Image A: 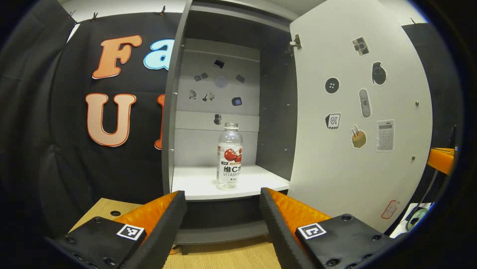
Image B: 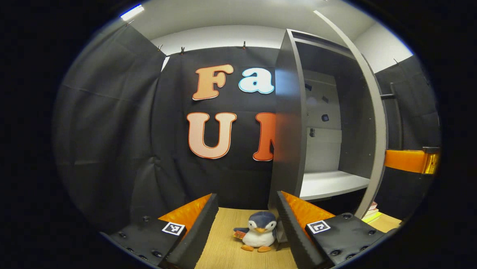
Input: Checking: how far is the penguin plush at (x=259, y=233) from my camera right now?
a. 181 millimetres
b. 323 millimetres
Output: b
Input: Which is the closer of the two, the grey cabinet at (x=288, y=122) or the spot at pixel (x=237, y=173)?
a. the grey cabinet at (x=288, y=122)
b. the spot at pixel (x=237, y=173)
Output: a
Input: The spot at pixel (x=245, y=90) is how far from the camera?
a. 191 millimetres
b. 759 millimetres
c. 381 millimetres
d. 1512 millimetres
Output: b
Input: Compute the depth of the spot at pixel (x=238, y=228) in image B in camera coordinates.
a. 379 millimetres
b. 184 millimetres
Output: a
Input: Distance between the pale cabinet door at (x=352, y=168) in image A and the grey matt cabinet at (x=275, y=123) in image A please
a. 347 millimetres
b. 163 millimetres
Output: a
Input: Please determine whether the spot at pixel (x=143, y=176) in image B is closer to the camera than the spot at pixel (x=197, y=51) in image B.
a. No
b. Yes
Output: b
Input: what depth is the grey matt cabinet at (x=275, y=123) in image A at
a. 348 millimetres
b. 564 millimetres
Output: b
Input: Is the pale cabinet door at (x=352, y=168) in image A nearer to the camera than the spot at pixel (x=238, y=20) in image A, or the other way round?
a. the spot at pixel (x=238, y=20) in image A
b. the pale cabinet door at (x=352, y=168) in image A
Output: b
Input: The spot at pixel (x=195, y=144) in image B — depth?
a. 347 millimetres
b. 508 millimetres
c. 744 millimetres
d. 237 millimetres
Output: c
